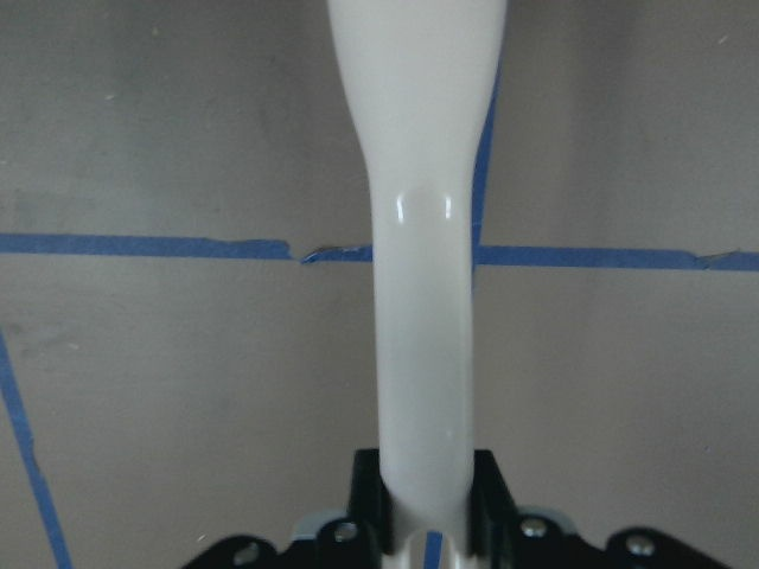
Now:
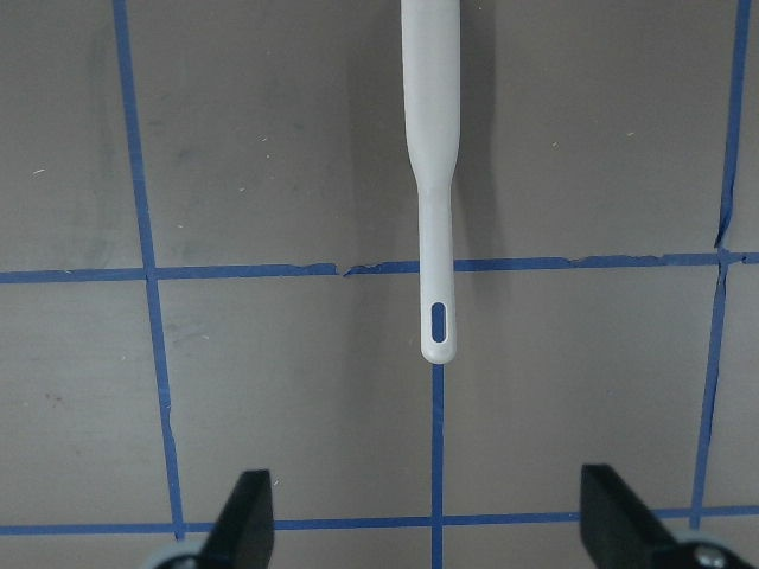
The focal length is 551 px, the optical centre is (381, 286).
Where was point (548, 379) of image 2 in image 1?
[622, 431]
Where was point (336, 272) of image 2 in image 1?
[288, 255]
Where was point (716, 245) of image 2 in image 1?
out of view
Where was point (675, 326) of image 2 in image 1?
out of view
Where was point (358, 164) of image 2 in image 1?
[332, 58]
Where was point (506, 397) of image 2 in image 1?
[554, 452]
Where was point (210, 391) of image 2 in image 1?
[91, 423]
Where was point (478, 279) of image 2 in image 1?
[535, 279]
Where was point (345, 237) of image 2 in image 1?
[305, 197]
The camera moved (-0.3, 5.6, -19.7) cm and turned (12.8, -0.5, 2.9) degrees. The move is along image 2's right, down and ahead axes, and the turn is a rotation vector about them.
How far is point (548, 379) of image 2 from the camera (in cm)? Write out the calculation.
Same point in image 1: (622, 431)
Lens distortion: small
Without the rotation = (622, 431) rotated by (-12.8, 0.5, -2.9) degrees = (660, 560)
Shift in y = 560 - 379 = 181 px
Pixels from centre = 560 - 286 = 274 px
Depth = (focal length · move down - pixels from centre · move ahead) / shift = (551 · 5.6 - 274 · (-19.7)) / 181 = (3085.6 - (-5397.8)) / 181 = 8483.4 / 181 = 46.9 cm
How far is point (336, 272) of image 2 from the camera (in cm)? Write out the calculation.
Same point in image 1: (288, 255)
Lens distortion: small
Without the rotation = (288, 255) rotated by (-12.8, 0.5, -2.9) degrees = (293, 384)
Shift in y = 384 - 272 = 112 px
Pixels from centre = 384 - 286 = 98 px
Depth = (focal length · move down - pixels from centre · move ahead) / shift = (551 · 5.6 - 98 · (-19.7)) / 112 = (3085.6 - (-1930.6)) / 112 = 5016.2 / 112 = 44.8 cm
